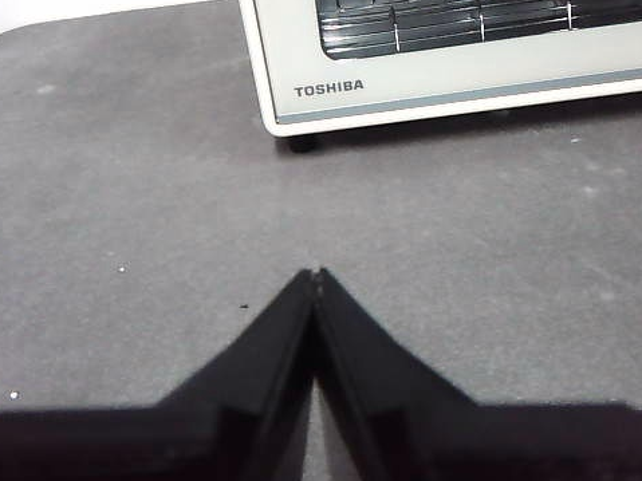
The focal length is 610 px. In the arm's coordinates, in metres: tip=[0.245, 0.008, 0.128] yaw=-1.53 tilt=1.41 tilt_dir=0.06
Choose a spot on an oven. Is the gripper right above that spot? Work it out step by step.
Oven: at (497, 16)
Spot straight below the gripper: below the picture
Offset right in the picture ≈ 0.101 m
Offset up in the picture ≈ 0.249 m
Picture right, in the arm's axes = (cos(yaw), sin(yaw)) = (cos(-1.53), sin(-1.53)) = (0.041, -0.999)
Picture up, in the arm's axes = (-sin(yaw), cos(yaw)) = (0.999, 0.041)
Move = offset right × picture right + offset up × picture up = 0.101 × (0.041, -0.999) + 0.249 × (0.999, 0.041) = (0.253, -0.091) m
Goal = tip + move = (0.245, 0.008) + (0.253, -0.091) = (0.498, -0.083) m
Distance to move = √(0.253² + (-0.091)²) = 0.269 m
Lined up (within 0.02 m)? 0.269 ≥ 0.02, so no
